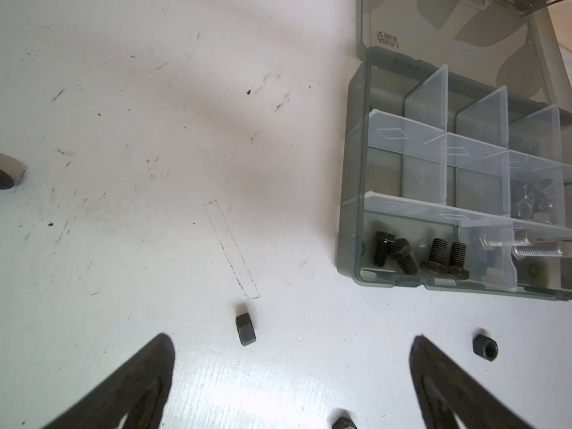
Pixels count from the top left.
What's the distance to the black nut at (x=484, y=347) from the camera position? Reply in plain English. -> 25.3 centimeters from the camera.
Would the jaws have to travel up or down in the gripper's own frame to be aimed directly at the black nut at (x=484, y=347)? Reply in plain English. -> In the tool frame, pointing straight at the black nut at (x=484, y=347) requires the gripper to move down.
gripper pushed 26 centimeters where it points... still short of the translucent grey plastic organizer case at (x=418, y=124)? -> No.
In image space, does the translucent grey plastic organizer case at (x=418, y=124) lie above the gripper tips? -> Yes.
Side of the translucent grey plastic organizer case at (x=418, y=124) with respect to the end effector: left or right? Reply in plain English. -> Easy: right.
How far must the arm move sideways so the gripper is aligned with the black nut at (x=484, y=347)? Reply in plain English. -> 20.3 centimeters to the right, approximately.
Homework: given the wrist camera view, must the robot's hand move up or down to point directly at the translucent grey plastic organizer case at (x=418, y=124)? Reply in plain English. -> Up, toward the translucent grey plastic organizer case at (x=418, y=124).
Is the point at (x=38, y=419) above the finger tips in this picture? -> No.
